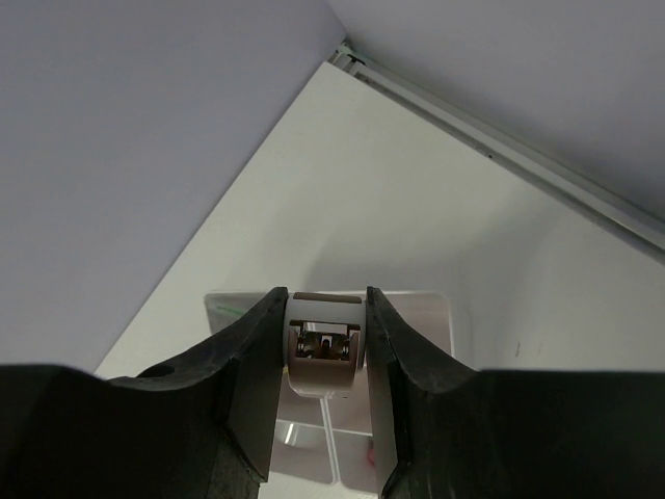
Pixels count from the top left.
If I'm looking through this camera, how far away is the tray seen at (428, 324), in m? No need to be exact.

The camera is 0.27 m from the tray seen at (428, 324).

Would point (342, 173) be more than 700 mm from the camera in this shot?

No.

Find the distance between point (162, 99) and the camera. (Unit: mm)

The depth is 383 mm.

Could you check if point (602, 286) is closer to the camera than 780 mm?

Yes.

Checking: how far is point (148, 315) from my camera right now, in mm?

523 mm.

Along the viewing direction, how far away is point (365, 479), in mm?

Point (365, 479) sits about 327 mm away.

